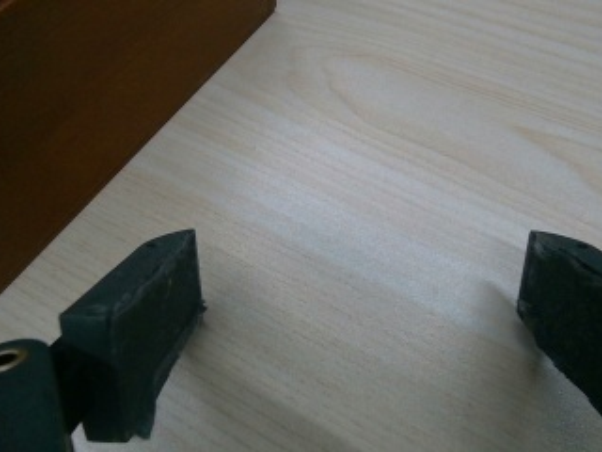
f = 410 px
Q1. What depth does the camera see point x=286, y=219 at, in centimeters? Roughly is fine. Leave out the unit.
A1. 12

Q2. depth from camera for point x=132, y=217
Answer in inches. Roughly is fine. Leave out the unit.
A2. 5

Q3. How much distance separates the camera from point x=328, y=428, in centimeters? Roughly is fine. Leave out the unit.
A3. 9

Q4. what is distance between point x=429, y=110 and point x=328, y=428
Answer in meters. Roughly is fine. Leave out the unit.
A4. 0.10

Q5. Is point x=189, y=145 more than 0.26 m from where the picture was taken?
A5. No

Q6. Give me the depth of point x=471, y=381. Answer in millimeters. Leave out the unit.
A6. 91

